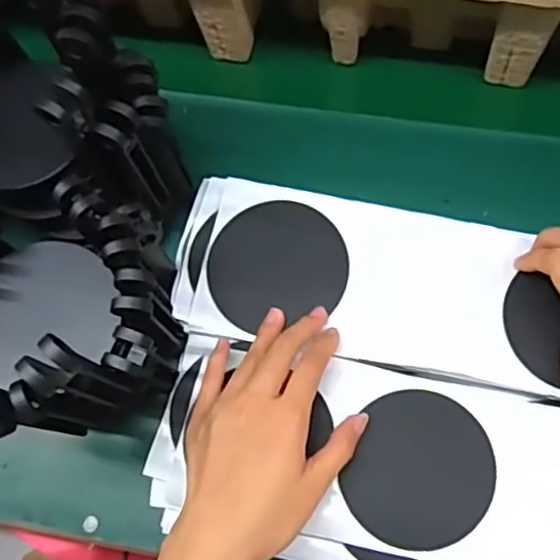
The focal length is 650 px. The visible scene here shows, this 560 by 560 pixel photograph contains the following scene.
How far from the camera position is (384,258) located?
1.463ft

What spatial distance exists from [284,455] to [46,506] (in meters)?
0.197

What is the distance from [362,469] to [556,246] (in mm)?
182

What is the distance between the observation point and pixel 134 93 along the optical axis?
1.325 ft

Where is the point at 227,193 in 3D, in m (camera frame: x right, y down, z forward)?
(-0.036, -0.060, 0.466)

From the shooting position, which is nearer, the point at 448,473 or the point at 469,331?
the point at 448,473

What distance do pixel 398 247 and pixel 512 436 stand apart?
0.147 metres

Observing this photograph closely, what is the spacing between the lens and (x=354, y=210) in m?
0.456

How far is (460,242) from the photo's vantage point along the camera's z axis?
444 mm

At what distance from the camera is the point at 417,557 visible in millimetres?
404

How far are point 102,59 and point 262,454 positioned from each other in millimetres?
240

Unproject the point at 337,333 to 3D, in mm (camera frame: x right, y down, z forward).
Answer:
(39, 36, 429)

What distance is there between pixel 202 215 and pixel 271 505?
0.693 feet

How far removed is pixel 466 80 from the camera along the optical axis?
547mm

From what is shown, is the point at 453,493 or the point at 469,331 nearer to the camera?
the point at 453,493

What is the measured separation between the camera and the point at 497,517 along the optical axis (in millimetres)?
405

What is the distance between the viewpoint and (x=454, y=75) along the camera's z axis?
0.547 m

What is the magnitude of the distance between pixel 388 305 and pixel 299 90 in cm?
23.0

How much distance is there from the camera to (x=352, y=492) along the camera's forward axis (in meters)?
0.396

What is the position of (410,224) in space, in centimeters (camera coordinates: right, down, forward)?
(9.2, -3.8, 45.4)
